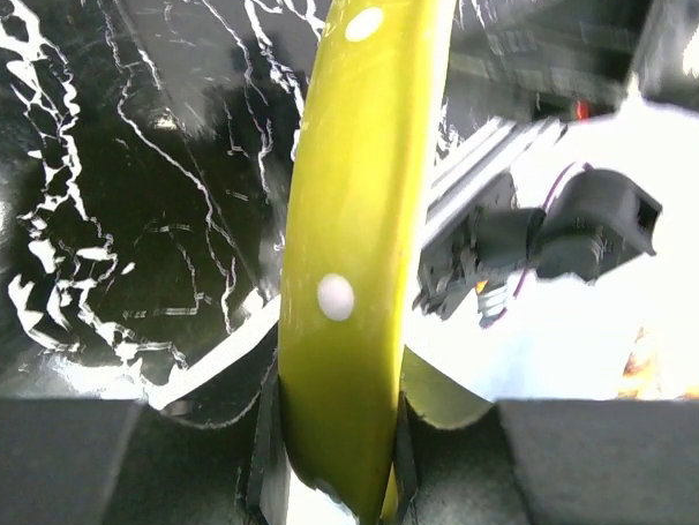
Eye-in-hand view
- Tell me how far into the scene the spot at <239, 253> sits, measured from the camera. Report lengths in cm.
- 26.2 cm
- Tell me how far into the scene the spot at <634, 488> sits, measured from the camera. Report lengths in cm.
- 3.1 cm
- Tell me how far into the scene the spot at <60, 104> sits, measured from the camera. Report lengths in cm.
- 19.4 cm
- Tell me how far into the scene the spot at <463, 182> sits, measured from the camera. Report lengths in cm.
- 44.5 cm
